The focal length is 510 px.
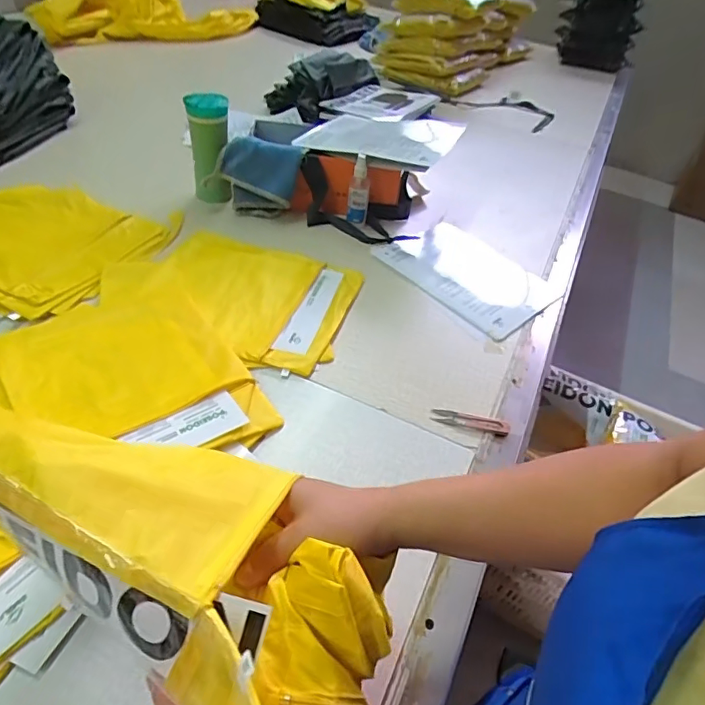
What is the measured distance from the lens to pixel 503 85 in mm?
2131

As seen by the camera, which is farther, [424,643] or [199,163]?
[199,163]

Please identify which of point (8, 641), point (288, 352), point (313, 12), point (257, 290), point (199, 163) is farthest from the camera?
point (313, 12)

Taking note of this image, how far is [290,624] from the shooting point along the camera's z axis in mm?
299

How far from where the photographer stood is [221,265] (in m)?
0.852

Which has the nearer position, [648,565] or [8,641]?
[648,565]

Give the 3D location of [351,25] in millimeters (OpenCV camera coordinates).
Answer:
(-3, -1114, 1751)

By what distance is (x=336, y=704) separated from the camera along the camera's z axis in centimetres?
28.0

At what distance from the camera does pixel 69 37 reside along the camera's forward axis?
1.570 meters

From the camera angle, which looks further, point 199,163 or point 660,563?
point 199,163

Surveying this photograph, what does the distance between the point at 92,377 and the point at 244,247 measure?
0.355 metres

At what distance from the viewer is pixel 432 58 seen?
1650mm

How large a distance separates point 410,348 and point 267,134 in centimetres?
55.0

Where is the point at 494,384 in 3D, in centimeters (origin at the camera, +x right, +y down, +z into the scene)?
(20.9, 4.7, 75.7)

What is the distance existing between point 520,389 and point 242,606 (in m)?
0.577

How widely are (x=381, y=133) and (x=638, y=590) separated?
0.961 m

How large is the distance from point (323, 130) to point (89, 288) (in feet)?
1.766

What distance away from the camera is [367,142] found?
0.987 metres

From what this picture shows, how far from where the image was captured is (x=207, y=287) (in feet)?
2.660

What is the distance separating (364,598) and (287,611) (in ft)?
0.156

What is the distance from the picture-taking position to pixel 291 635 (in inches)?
11.60

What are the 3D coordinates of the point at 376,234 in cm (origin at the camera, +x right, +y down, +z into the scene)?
(4.7, -23.0, 100.7)

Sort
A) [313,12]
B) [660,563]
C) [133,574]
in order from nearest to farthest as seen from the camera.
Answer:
[660,563]
[133,574]
[313,12]
